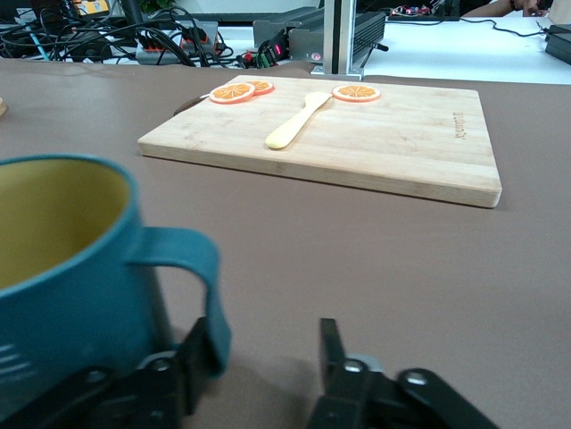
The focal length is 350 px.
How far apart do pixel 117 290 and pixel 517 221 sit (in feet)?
0.865

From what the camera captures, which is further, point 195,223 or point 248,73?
point 248,73

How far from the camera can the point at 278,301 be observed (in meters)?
0.199

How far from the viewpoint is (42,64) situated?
2.326 ft

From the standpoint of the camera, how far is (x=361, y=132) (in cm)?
34.0

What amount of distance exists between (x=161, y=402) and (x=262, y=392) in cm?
7.6

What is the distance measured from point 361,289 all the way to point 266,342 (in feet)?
0.212

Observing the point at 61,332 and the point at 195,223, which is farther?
the point at 195,223

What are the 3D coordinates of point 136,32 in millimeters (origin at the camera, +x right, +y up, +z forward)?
(-299, 367, 679)

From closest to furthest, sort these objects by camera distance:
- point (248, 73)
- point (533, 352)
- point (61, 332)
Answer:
1. point (61, 332)
2. point (533, 352)
3. point (248, 73)

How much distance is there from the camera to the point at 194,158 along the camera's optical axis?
33.2 cm

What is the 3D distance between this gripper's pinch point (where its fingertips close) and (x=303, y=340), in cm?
2.3

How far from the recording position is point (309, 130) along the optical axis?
13.68 inches

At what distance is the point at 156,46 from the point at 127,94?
0.223 m

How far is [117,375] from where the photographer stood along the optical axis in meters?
0.111

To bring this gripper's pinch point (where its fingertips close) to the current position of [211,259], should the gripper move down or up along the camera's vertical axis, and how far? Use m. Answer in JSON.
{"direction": "up", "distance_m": 0.048}

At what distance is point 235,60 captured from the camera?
680mm

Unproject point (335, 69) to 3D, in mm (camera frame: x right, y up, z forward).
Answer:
(72, 229, 531)

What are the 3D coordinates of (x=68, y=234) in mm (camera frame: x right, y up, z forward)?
(-93, -7, 145)

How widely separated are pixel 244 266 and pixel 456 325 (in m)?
0.127

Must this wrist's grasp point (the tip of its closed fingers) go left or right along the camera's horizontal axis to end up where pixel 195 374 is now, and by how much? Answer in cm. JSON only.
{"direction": "left", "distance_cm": 2.6}

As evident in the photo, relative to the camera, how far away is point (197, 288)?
0.210m

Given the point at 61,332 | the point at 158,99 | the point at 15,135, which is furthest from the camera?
the point at 158,99

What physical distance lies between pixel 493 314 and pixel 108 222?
0.195 m

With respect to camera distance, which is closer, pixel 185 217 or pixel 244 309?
pixel 244 309

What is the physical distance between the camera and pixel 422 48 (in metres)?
0.727

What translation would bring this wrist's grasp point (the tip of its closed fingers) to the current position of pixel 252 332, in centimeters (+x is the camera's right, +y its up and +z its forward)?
(-0.8, 0.2, 1.9)
